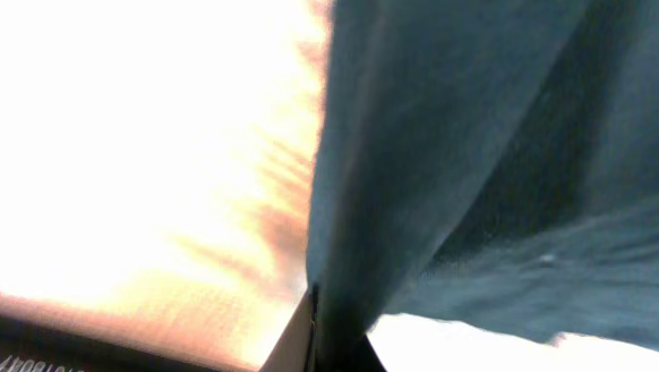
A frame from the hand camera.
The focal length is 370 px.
1. Estimate the camera's range to pixel (22,316). [cm]
16.5 cm
2. Estimate the camera's range to pixel (294,263). [cm]
13.6 cm
3. Estimate the camera's range to pixel (7,174). [cm]
10.6 cm
4. Estimate the camera's range to pixel (388,161). [cm]
10.4 cm
